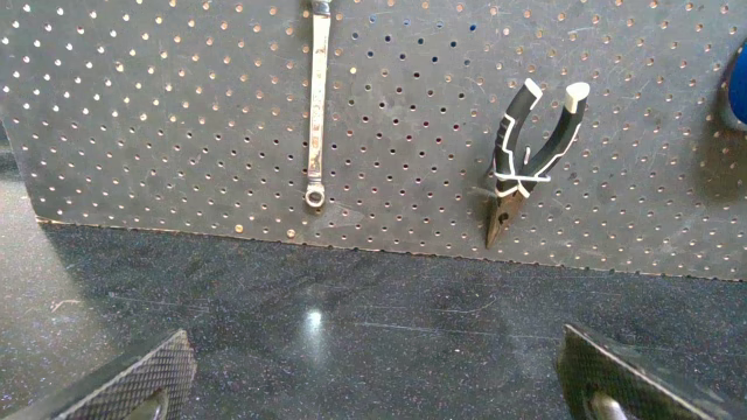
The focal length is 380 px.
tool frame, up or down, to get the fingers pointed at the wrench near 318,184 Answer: Down
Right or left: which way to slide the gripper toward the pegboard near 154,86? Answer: Left
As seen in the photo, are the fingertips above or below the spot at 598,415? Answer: Above
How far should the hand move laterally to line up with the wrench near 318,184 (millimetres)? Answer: Left 60 mm
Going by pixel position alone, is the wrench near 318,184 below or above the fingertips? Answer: Above
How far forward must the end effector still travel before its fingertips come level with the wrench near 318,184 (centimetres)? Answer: Approximately 25.2 cm
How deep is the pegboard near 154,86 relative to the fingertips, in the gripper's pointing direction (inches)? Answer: Approximately 10.0 in
